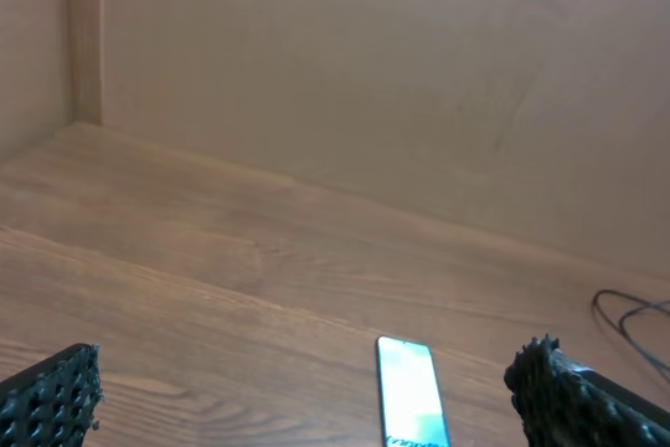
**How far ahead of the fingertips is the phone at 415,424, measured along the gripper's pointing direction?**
240 millimeters

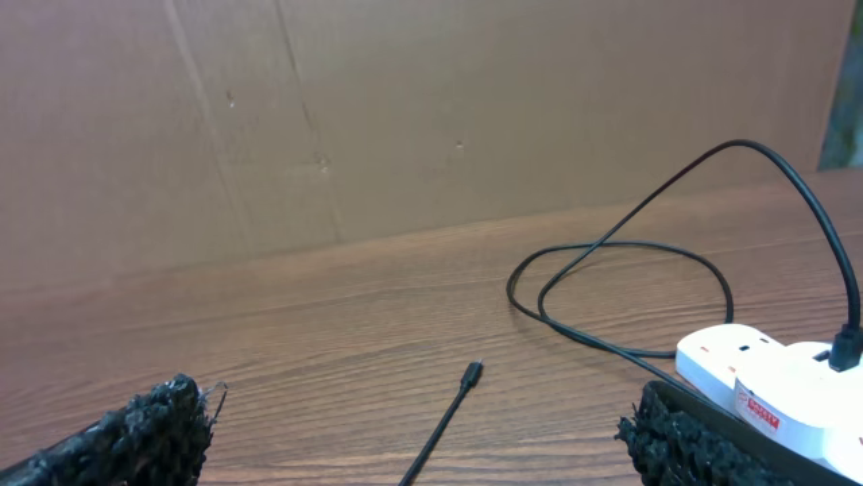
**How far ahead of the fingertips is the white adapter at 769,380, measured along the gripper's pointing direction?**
120 millimeters

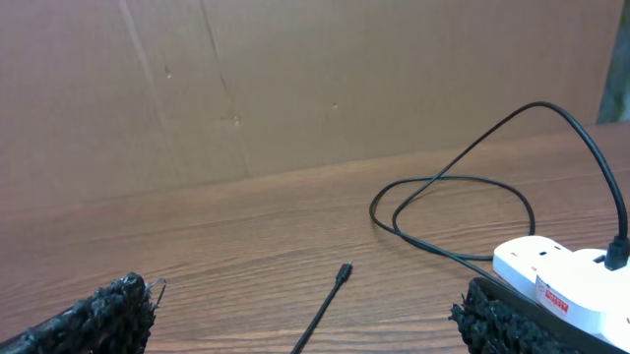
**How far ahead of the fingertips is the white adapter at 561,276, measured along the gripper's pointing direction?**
119 millimeters

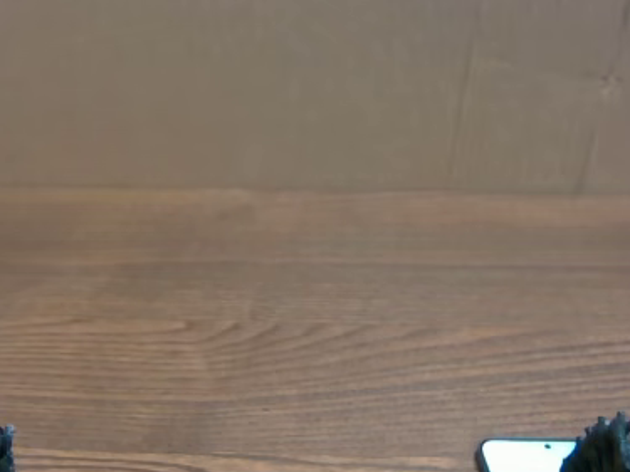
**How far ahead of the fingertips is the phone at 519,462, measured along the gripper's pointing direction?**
143 millimeters

